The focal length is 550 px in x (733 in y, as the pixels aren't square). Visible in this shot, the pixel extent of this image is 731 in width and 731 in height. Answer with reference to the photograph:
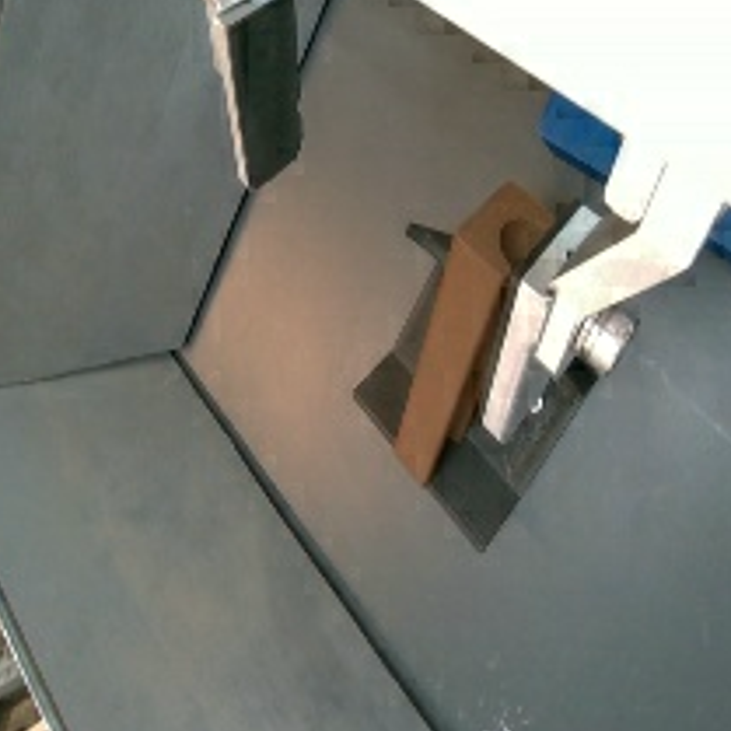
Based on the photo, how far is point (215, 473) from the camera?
0.47 metres

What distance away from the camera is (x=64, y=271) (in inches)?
18.43

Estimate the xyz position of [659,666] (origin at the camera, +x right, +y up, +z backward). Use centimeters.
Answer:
(18.1, -13.9, -33.7)

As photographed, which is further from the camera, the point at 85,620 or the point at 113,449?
the point at 113,449

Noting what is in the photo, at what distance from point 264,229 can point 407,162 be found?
13.6 cm

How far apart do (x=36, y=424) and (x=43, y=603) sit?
126 millimetres

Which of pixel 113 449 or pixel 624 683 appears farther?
pixel 113 449

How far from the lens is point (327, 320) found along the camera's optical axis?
439 millimetres

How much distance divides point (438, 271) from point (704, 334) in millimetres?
163

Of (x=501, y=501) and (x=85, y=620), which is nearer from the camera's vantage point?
(x=501, y=501)

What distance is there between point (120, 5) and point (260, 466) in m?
0.29

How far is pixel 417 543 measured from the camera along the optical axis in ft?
1.35

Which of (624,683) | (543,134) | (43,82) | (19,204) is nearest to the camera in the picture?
(543,134)

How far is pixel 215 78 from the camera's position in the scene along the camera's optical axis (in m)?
0.43

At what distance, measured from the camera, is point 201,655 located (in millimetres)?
417

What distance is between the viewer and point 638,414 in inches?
13.21

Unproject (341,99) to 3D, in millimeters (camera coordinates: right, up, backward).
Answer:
(-19, 154, -422)

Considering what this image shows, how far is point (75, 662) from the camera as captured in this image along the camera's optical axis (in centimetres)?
41.2

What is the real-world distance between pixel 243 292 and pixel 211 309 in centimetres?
4.0

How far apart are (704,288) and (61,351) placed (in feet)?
1.67

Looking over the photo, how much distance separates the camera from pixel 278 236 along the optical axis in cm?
45.7

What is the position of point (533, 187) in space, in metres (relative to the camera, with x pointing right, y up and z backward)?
(0.109, 0.087, -0.358)

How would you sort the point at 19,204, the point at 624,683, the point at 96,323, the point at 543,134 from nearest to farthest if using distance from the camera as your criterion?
the point at 543,134 → the point at 624,683 → the point at 19,204 → the point at 96,323
